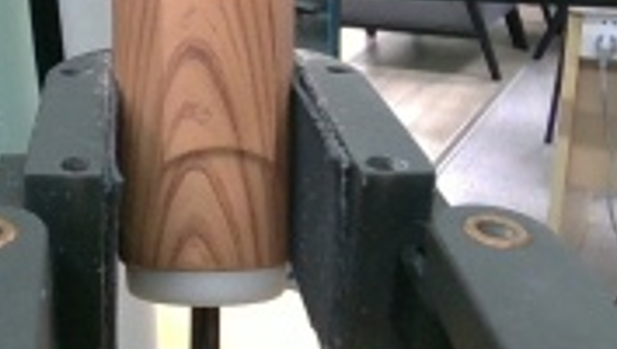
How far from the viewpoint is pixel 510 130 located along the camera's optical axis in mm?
2821

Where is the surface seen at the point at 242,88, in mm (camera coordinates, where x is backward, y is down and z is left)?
(-93, -11, 8)

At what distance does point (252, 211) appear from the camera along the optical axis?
0.312 feet

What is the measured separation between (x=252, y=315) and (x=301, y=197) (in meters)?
0.531

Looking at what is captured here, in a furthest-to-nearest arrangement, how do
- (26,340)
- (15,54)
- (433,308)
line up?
(15,54), (433,308), (26,340)

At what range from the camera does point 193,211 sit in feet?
0.306

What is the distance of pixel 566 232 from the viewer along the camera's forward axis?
1.786m

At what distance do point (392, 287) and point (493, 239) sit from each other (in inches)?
0.48

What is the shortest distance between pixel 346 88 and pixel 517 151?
8.637ft

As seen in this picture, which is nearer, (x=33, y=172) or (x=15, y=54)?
(x=33, y=172)

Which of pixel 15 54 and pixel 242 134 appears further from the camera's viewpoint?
pixel 15 54

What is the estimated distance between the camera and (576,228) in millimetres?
1871

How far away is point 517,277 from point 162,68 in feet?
0.152

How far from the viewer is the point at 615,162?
1.607 m

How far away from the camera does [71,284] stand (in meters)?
0.076

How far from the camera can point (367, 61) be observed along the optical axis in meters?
3.712

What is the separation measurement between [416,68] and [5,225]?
357.3 cm

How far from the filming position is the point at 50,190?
72 millimetres

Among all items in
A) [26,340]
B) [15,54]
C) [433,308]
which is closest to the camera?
[26,340]

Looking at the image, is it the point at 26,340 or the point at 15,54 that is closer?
the point at 26,340

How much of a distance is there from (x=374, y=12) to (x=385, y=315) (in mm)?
3318

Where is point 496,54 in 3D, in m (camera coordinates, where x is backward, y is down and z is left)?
(-3.654, -0.558, -0.838)

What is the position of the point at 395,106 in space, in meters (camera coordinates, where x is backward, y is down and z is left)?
(-3.112, -0.274, -0.330)
